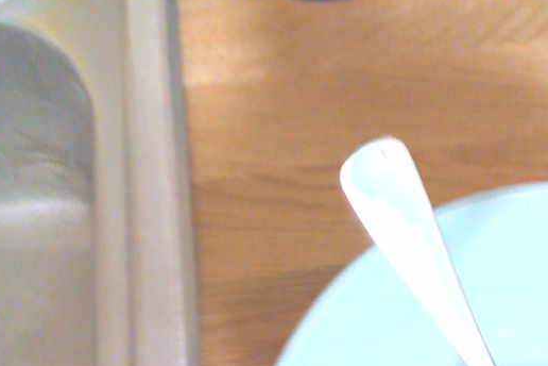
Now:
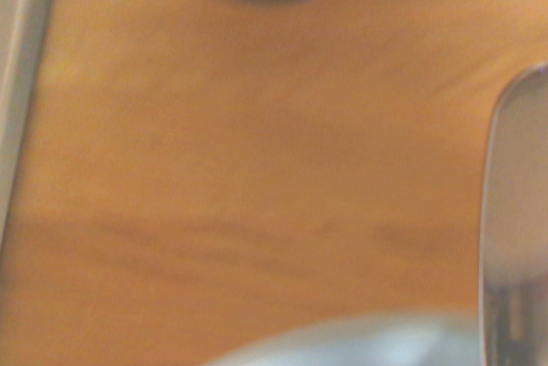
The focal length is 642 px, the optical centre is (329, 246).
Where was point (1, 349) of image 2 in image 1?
[205, 272]
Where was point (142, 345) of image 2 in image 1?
[297, 255]
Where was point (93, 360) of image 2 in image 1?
[267, 269]
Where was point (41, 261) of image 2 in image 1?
[218, 210]
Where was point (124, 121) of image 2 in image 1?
[252, 106]
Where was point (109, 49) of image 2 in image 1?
[230, 56]
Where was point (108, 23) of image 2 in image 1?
[225, 38]
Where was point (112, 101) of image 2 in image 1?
[240, 93]
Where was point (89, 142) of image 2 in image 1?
[231, 124]
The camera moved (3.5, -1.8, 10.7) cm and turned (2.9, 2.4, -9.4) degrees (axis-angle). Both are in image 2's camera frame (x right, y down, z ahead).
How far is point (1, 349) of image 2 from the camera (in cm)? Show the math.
Match in image 1: (205, 272)
Lens distortion: small
With the camera's turn undone = (205, 272) rotated by (-2.9, -2.4, 9.4) degrees = (171, 282)
Parallax in x = 171 - 1 = 170 px
Pixels from centre = 171 - 329 = -158 px
Depth = (focal length * move right - pixels from centre * move ahead) / parallax = (642 * 3.5 - (-158) * 10.7) / 170 = (2247 - (-1690.6)) / 170 = 3937.6 / 170 = 23.2 cm
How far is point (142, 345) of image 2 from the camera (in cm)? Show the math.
Match in image 1: (297, 255)
Lens distortion: small
With the camera's turn undone = (297, 255) rotated by (-2.9, -2.4, 9.4) degrees = (266, 280)
Parallax in x = 266 - 142 = 124 px
Pixels from centre = 266 - 329 = -63 px
Depth = (focal length * move right - pixels from centre * move ahead) / parallax = (642 * 3.5 - (-63) * 10.7) / 124 = (2247 - (-674.1)) / 124 = 2921.1 / 124 = 23.6 cm
